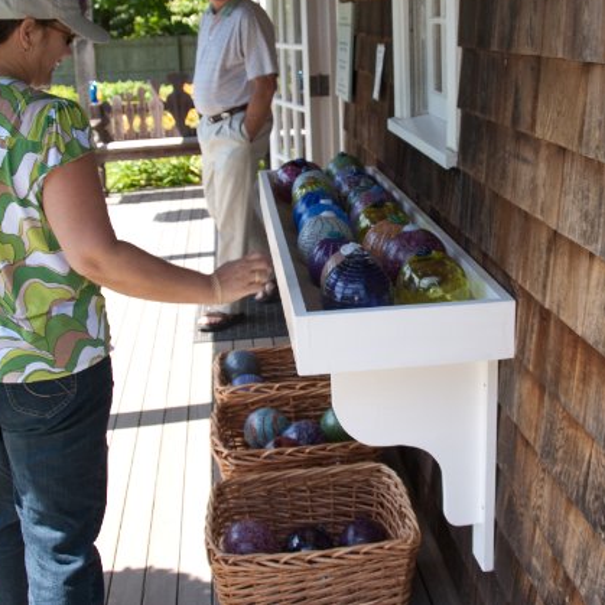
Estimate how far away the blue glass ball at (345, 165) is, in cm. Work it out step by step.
Opposite edges: (327, 166), (363, 166)
Actual size: about 12.0 cm
Size in the image = 363 - 327 = 36 px
Focal length: about 970 px
Distance from the camera = focal length * actual size / size in the image = 970 * 12.0 / 36 = 323.3 cm
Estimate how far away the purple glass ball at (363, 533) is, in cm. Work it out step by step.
Opposite edges: (339, 535), (386, 529)
Actual size: about 12.4 cm
Size in the image = sqrt((386 - 339)^2 + (535 - 529)^2) = 47 px
Distance from the camera = focal length * actual size / size in the image = 970 * 12.4 / 47 = 255.9 cm
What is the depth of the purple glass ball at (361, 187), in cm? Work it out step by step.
Opposite edges: (336, 186), (382, 187)
Actual size: about 14.0 cm
Size in the image = sqrt((382 - 336)^2 + (187 - 186)^2) = 46 px
Distance from the camera = focal length * actual size / size in the image = 970 * 14.0 / 46 = 295.2 cm
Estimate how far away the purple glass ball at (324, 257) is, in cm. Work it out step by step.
Opposite edges: (346, 237), (313, 284)
Actual size: about 13.2 cm
Size in the image = sqrt((346 - 313)^2 + (284 - 237)^2) = 57 px
Distance from the camera = focal length * actual size / size in the image = 970 * 13.2 / 57 = 224.6 cm
